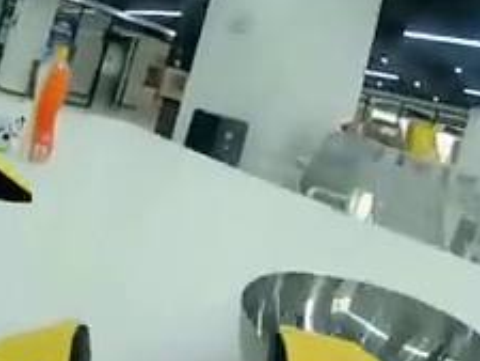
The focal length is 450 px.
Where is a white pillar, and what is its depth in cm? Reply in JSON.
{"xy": [291, 24], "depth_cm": 323.3}
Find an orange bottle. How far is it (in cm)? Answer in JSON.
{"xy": [54, 90], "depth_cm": 83.2}
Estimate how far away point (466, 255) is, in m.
1.996
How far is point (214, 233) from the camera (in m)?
0.736
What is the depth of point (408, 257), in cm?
86.8
